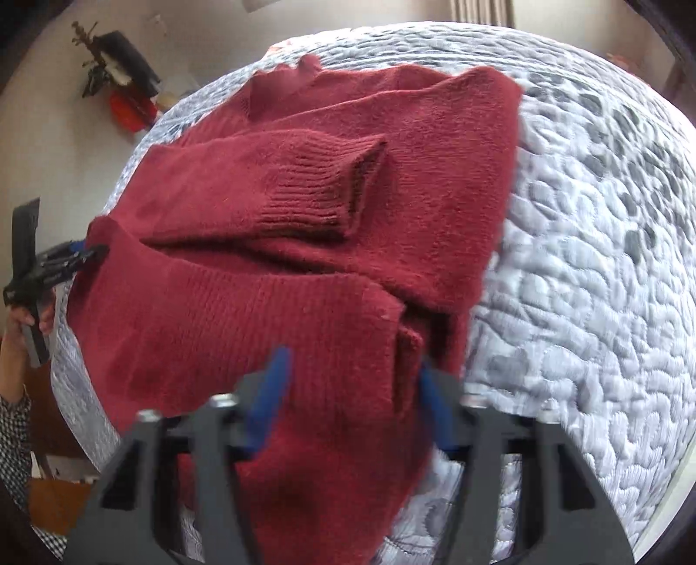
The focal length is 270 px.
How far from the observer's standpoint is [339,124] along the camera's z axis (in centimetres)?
18.1

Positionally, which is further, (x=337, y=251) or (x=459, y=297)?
(x=337, y=251)

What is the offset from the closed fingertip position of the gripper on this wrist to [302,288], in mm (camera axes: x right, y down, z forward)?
(-26, -35, 8)

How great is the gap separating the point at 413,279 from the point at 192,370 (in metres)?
0.144

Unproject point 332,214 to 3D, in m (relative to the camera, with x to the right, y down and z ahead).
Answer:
(-0.010, -0.039, 0.145)

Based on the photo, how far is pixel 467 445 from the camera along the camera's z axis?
62 millimetres

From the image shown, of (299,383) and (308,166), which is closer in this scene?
(299,383)

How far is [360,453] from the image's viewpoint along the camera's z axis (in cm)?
10.9

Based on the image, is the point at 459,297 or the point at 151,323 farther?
the point at 151,323

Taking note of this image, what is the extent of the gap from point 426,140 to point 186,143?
34.9 centimetres

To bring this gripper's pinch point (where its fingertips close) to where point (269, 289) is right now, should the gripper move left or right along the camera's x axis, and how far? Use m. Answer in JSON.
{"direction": "left", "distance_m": 0.046}

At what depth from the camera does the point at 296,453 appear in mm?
114

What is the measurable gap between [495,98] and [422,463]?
209 millimetres

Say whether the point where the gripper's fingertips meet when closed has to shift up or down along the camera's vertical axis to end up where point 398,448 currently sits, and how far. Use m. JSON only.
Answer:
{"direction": "down", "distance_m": 0.040}

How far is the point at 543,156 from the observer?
12.9 centimetres

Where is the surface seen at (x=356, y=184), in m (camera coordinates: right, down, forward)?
(0.004, -0.058, 0.145)

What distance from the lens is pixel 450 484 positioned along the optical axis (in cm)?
9.8

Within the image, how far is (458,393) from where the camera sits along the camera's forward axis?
3.25 inches

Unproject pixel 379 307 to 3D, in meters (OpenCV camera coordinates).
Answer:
(0.013, 0.009, 0.118)

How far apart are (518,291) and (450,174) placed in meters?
0.073

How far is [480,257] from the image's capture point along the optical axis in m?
0.114

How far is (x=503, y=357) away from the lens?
4.52 inches

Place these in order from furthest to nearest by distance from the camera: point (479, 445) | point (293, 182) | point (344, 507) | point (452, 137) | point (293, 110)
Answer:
point (293, 110) > point (293, 182) > point (452, 137) > point (344, 507) > point (479, 445)

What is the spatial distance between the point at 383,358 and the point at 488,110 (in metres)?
0.154

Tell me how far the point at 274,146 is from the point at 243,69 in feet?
1.273

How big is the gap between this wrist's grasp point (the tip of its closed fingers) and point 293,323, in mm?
34

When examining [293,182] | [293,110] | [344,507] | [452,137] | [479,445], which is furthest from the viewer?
[293,110]
